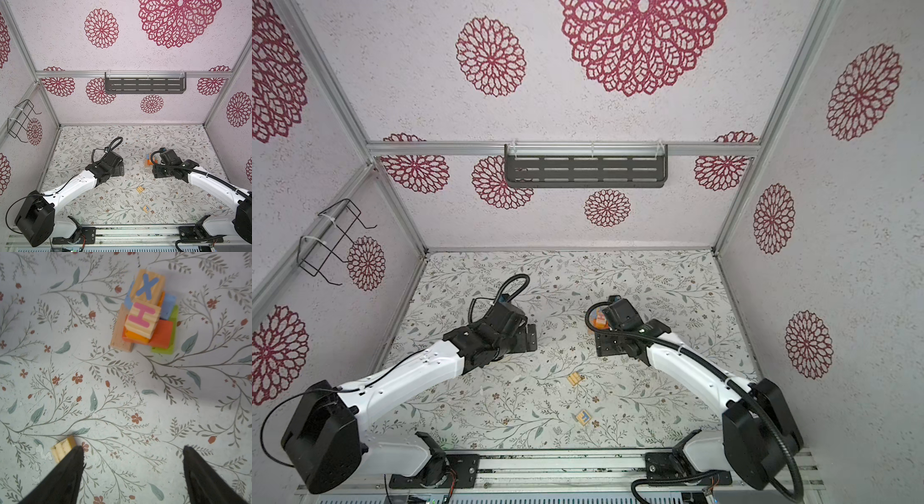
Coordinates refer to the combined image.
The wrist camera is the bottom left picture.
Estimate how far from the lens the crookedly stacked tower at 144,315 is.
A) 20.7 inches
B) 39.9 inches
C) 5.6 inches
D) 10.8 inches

C

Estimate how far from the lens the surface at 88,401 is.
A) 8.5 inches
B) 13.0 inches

A

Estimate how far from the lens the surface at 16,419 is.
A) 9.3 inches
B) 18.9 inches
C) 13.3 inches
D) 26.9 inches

A

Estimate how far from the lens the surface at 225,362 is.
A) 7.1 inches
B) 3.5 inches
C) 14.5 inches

A

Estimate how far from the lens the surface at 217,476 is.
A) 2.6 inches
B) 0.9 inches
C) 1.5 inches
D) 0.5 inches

A

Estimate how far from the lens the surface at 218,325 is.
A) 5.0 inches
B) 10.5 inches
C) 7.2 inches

C

